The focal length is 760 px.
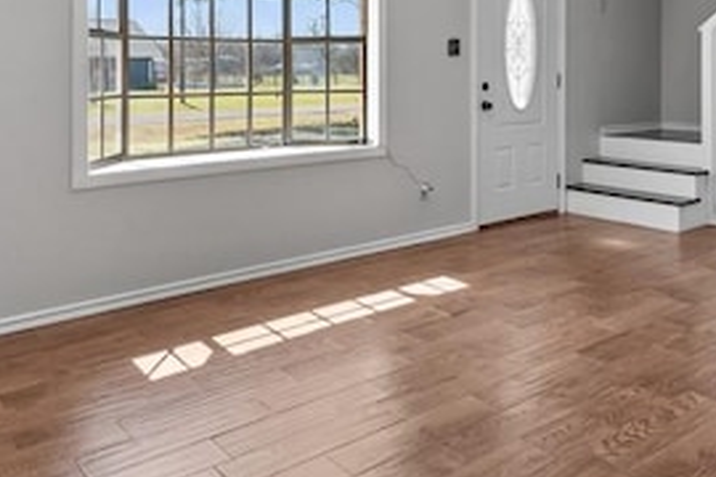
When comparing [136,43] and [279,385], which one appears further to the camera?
[136,43]

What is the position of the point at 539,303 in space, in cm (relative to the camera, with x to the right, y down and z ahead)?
(93, 31, 395)

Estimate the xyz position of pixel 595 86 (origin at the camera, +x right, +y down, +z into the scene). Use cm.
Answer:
(202, -131, 628)

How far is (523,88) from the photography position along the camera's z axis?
5792 millimetres

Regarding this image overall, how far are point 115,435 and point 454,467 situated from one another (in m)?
1.12

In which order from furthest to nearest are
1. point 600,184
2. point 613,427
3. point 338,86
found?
1. point 600,184
2. point 338,86
3. point 613,427

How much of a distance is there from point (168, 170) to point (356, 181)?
1.30 m

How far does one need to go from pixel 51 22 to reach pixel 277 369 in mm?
1906

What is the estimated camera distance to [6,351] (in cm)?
340

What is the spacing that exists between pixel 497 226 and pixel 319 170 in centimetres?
169

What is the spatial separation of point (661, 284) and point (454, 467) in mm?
2291

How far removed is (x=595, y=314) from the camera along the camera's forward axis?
148 inches

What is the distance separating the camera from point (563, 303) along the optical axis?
3.95 metres

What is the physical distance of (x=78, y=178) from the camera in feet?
12.1

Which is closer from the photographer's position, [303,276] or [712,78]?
[303,276]

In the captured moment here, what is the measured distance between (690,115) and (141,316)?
523 centimetres

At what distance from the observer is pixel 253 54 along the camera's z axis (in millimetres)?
4668

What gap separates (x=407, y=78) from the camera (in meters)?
4.98

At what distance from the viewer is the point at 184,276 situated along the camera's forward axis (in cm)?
418

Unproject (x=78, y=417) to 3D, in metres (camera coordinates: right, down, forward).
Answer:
(-0.96, 0.60, 2.79)

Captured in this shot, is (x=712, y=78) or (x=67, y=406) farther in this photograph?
(x=712, y=78)

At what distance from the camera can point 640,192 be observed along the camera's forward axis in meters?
5.93

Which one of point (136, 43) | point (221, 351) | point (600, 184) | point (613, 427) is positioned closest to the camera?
point (613, 427)
